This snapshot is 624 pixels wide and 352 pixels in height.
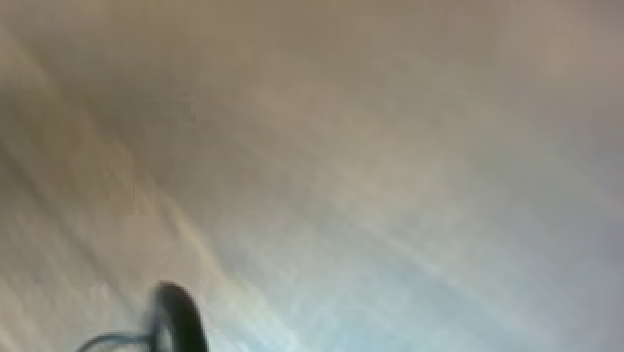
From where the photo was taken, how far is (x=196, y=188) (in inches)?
20.24

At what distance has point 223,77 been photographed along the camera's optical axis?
21.70 inches

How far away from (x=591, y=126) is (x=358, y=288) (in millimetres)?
221

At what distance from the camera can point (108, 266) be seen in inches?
19.34

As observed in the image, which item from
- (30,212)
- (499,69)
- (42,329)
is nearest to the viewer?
(42,329)

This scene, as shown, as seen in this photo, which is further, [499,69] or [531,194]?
[499,69]

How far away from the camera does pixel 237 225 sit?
0.502 meters

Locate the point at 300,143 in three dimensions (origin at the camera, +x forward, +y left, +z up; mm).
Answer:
(526, 11, 26)

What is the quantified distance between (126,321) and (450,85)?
1.060 ft

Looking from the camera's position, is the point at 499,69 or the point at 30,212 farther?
the point at 499,69

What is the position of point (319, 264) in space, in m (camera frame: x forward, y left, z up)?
(0.489, -0.004, -0.068)

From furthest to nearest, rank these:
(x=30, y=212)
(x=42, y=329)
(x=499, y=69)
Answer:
1. (x=499, y=69)
2. (x=30, y=212)
3. (x=42, y=329)

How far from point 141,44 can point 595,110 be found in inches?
15.01

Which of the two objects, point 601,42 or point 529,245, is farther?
point 601,42

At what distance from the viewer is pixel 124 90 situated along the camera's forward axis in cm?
54.9

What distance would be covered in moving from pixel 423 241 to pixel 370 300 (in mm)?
60

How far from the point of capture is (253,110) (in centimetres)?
53.9

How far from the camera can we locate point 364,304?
1.571ft

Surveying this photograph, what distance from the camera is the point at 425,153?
1.710 feet

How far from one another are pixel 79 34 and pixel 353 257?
1.069 feet

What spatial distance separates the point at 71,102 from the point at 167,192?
0.423 ft

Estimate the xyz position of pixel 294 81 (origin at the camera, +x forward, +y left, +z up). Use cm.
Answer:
(54.8, 1.7, 8.1)

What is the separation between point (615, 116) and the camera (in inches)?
20.82
